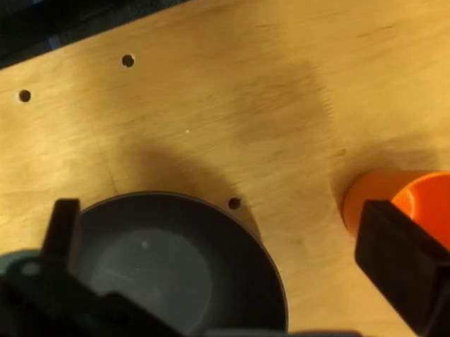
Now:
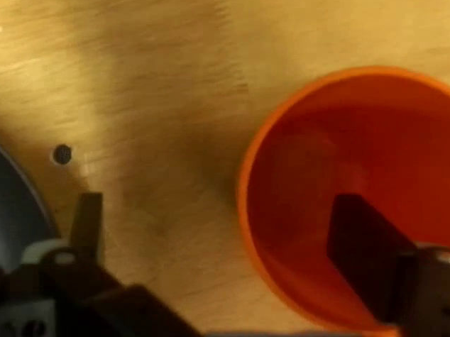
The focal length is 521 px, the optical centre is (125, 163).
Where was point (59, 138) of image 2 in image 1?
[232, 194]
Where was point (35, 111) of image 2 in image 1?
[215, 179]
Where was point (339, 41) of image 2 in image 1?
[400, 118]
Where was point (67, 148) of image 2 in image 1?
[237, 199]
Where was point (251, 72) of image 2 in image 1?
[347, 141]
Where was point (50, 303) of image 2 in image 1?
on the gripper
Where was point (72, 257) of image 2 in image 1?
on the gripper
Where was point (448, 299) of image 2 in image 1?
on the gripper
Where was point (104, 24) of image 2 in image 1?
[254, 121]
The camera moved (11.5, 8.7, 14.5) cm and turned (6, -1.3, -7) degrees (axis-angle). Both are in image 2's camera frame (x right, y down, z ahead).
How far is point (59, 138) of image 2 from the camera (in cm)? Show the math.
Match in image 1: (232, 194)
Lens distortion: small
Without the rotation = (232, 194) rotated by (-6, 1.3, 7) degrees = (238, 263)
Disparity in x = 238 - 59 = 179 px
Pixels from centre = 238 - 125 = 113 px
Depth = (focal length * move right - pixels from centre * move ahead) / disparity = (521 * 11.5 - 113 * 14.5) / 179 = (5991.5 - 1638.5) / 179 = 4353 / 179 = 24.3 cm
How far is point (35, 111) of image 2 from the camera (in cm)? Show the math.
Match in image 1: (215, 179)
Lens distortion: small
Without the rotation = (215, 179) rotated by (-6, 1.3, 7) degrees = (222, 246)
Disparity in x = 222 - 35 = 187 px
Pixels from centre = 222 - 125 = 97 px
Depth = (focal length * move right - pixels from centre * move ahead) / disparity = (521 * 11.5 - 97 * 14.5) / 187 = (5991.5 - 1406.5) / 187 = 4585 / 187 = 24.5 cm
